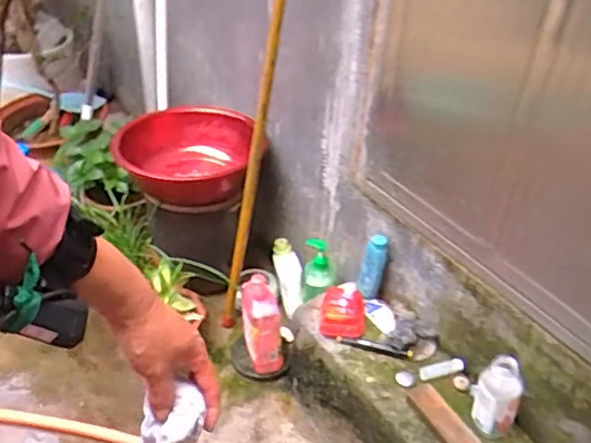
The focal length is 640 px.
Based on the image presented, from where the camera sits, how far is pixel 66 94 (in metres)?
2.248

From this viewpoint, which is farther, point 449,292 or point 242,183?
point 242,183

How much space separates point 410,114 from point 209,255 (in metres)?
0.702

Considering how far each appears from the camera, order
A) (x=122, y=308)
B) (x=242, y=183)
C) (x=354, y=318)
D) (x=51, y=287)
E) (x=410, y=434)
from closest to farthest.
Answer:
(x=51, y=287), (x=122, y=308), (x=410, y=434), (x=354, y=318), (x=242, y=183)

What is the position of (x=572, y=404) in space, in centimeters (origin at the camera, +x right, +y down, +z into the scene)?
(49.4, 32.7, 116.2)

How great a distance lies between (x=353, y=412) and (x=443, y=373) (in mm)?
214

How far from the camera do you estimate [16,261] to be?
0.445 metres

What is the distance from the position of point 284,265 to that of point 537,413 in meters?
0.836

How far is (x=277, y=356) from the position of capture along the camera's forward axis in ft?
5.329

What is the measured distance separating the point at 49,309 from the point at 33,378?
1331 millimetres

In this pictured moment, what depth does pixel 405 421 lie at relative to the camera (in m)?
1.267

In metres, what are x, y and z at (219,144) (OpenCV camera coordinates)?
(-0.226, -0.230, 1.883)

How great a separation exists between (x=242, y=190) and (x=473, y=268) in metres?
0.654

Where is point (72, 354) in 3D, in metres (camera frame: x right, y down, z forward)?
(-0.602, 0.360, 1.690)

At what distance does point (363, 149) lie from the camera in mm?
1503

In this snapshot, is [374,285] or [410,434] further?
[374,285]

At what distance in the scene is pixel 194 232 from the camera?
1.840 metres

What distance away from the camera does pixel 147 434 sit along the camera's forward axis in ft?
1.989

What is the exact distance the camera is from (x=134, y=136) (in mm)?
1947

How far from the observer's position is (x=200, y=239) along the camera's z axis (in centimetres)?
185.1

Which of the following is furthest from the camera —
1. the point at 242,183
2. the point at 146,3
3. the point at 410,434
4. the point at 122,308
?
the point at 146,3

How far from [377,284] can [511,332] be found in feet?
1.268

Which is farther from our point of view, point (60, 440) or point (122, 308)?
point (60, 440)
